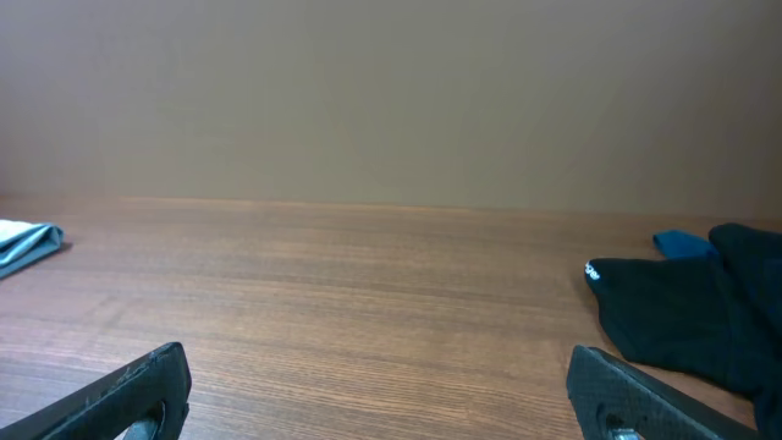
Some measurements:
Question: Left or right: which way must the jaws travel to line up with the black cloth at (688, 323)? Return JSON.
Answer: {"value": "right"}

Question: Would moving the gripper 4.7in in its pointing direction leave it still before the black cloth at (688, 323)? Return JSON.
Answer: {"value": true}

